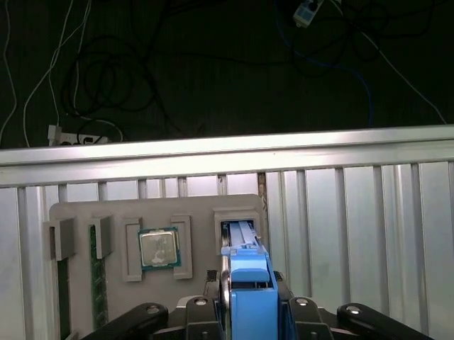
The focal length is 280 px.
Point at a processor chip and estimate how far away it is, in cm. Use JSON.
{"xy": [157, 248], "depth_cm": 26.1}
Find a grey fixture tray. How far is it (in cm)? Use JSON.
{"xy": [191, 209], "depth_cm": 27.4}
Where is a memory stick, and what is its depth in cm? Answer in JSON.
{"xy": [97, 283], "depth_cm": 25.6}
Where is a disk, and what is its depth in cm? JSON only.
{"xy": [245, 263], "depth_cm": 13.6}
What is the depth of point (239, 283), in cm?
13.0
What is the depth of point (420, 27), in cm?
114.3
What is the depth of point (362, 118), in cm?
114.1
